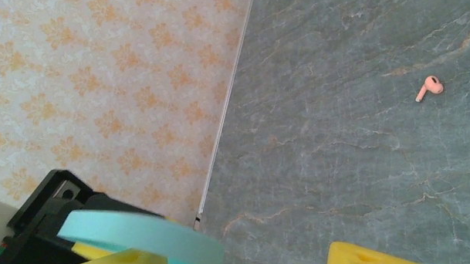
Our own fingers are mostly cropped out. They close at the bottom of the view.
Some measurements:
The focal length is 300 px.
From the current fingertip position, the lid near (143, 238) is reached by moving 1in left, 1in up and 0in back.
